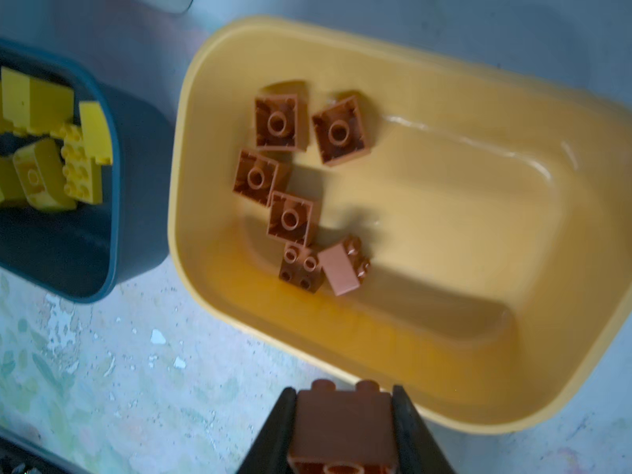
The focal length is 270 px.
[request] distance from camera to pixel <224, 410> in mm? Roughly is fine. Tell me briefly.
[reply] Depth: 290 mm.
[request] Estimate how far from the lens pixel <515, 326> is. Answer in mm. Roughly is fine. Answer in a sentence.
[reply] The depth is 172 mm.
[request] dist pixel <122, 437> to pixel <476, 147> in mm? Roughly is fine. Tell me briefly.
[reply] 503 mm
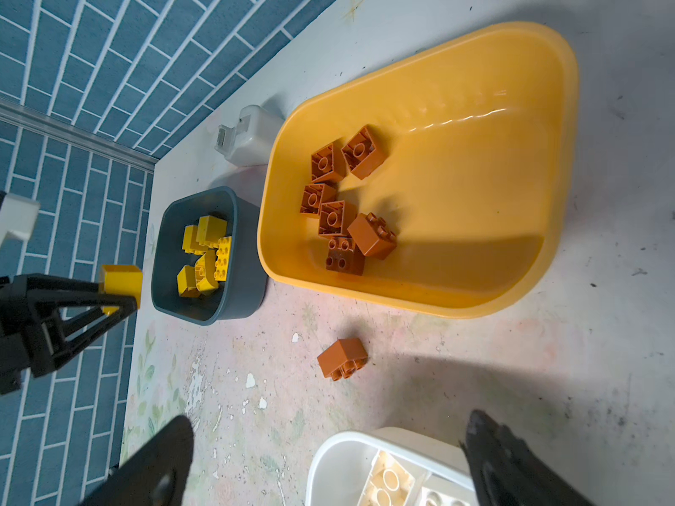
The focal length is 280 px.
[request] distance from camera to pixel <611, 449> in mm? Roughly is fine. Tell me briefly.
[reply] Depth: 162 mm.
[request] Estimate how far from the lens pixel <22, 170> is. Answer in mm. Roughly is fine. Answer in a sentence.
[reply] The depth is 593 mm.
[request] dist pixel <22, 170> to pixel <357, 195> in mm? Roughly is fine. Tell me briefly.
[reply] 773 mm
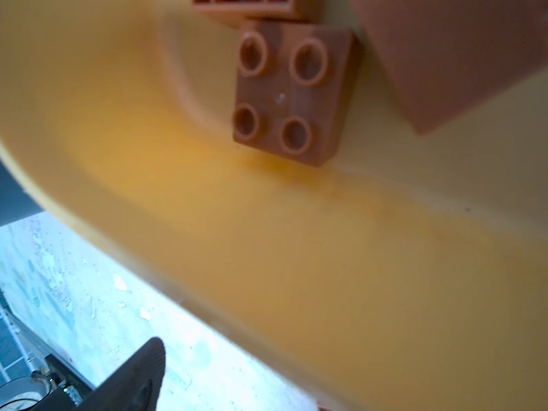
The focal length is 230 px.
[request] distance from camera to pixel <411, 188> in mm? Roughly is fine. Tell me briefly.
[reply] Depth: 74 mm.
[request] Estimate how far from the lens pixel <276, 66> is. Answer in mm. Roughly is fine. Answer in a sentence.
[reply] The depth is 63 mm.
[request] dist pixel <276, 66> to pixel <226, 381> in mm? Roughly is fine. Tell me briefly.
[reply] 193 mm
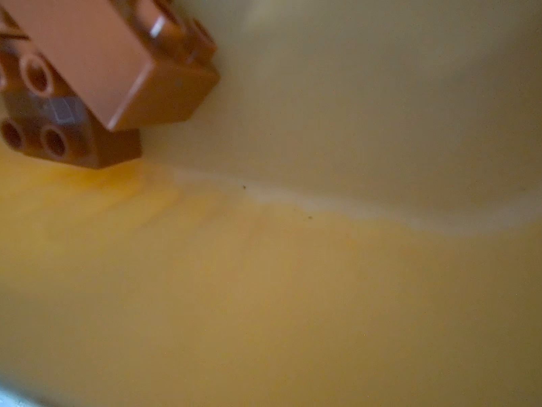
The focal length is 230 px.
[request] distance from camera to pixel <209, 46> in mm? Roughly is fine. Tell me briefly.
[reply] Depth: 62 mm.
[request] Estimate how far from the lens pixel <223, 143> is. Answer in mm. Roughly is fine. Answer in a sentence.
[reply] The depth is 77 mm.
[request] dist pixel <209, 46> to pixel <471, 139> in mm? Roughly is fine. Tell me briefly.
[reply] 73 mm
